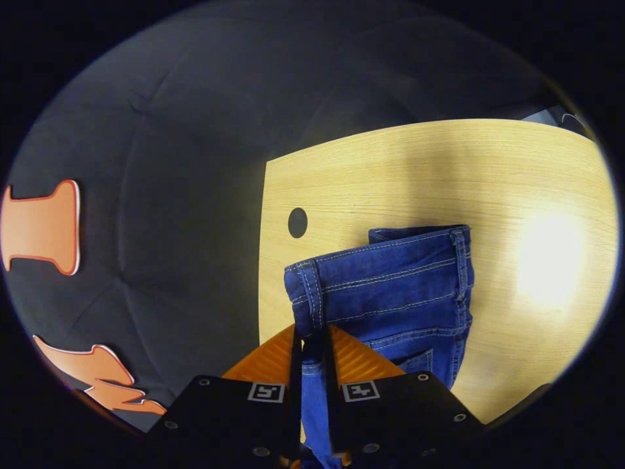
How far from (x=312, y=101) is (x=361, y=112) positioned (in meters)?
0.16

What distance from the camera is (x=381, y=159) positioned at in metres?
0.27

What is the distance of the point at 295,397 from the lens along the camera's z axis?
0.06m

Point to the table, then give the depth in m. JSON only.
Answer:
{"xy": [407, 169], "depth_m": 0.235}

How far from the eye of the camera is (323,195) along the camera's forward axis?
1.160 ft

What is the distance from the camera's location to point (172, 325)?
0.33 m

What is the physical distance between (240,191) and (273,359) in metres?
0.46

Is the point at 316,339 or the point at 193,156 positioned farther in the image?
the point at 193,156

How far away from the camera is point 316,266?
0.472 ft

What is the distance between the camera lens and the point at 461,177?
0.595ft

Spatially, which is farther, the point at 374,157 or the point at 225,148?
the point at 225,148

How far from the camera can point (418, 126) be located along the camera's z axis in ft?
0.71

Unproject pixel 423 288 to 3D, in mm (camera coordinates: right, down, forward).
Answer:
(97, 53, 158)

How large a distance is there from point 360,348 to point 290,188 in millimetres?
385

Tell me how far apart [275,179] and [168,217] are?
266mm

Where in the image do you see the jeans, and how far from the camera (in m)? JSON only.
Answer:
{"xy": [401, 286], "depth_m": 0.156}

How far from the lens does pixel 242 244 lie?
0.49 metres

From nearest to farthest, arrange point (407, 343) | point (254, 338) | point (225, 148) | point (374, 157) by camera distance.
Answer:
1. point (407, 343)
2. point (374, 157)
3. point (225, 148)
4. point (254, 338)

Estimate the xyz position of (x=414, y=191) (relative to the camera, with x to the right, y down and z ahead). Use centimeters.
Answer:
(12.5, -6.0, 22.9)
